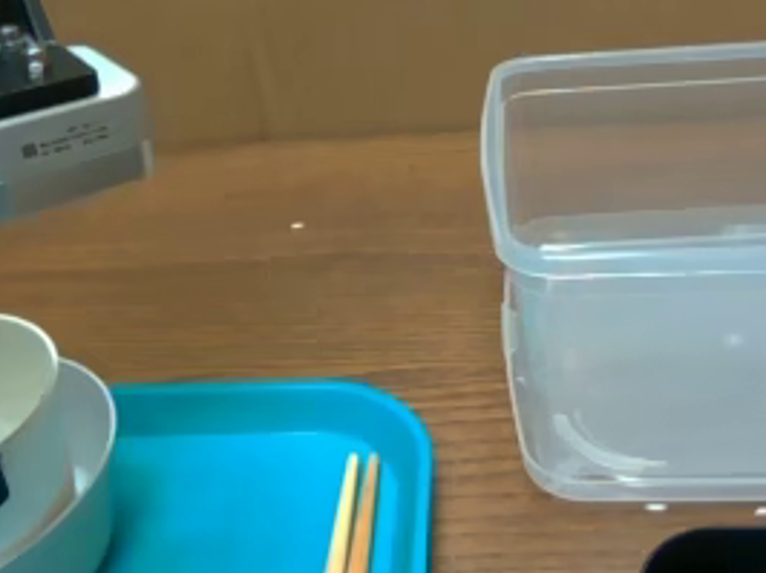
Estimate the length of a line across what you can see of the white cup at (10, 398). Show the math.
True size ~ 7.3 cm
Endpoints: (4, 314), (22, 547)
Size in pixels = sqrt((22 - 4)**2 + (547 - 314)**2) = 234 px
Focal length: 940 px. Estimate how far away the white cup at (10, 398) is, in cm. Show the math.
Distance = focal length * true size / size in pixels = 940 * 7.3 / 234 = 29.3 cm
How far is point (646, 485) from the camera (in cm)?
33.7
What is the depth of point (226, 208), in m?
0.574
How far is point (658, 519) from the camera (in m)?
0.325
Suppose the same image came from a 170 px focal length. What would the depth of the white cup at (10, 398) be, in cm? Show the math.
Distance = focal length * true size / size in pixels = 170 * 7.3 / 234 = 5.3 cm
